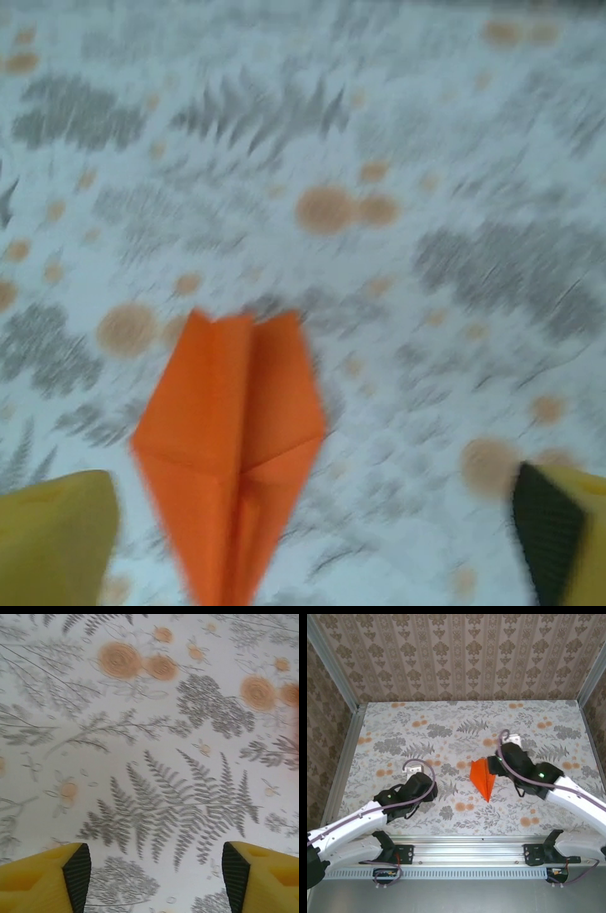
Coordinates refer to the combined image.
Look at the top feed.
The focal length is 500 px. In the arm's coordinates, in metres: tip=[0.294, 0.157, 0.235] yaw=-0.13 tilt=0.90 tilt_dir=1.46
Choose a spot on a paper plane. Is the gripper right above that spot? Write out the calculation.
Paper plane: pixel (235, 442)
Going straight down, the gripper lands at: (323, 528)
Gap right in the image ≈ -0.049 m
Gap up in the image ≈ 0.045 m
Image right, in the arm's axes = (cos(yaw), sin(yaw)) = (cos(-0.13), sin(-0.13)) = (0.992, -0.130)
Image up, in the arm's axes = (-sin(yaw), cos(yaw)) = (0.130, 0.992)
Move = gap right × image right + gap up × image up = -0.049 × (0.992, -0.130) + 0.045 × (0.130, 0.992) = (-0.043, 0.051) m
Goal = tip + move = (0.294, 0.157) + (-0.043, 0.051) = (0.251, 0.208) m
Length of the move = √((-0.043)² + 0.051²) = 0.067 m
Lined up (within 0.02 m)? 0.067 ≥ 0.02, so no
